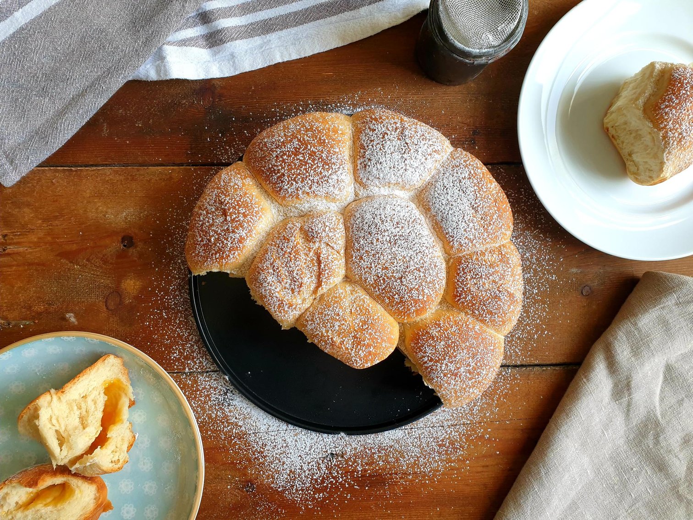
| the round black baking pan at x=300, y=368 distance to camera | 501 mm |
